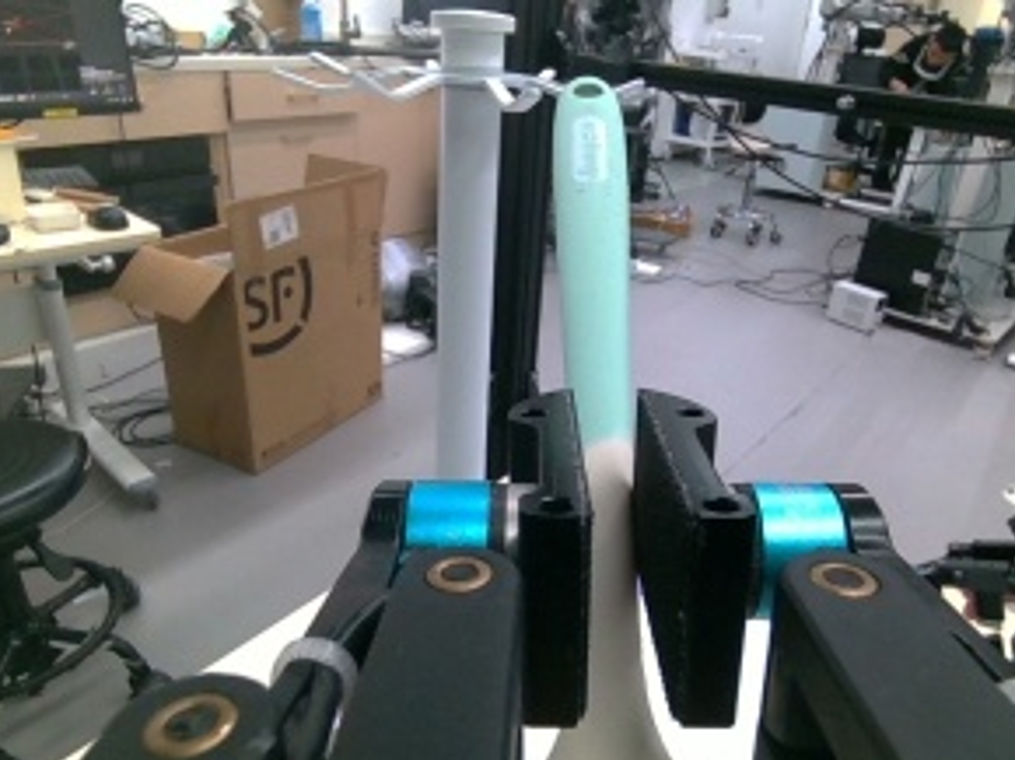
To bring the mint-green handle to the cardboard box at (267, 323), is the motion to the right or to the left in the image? left
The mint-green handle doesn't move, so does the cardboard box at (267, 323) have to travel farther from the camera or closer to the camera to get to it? closer
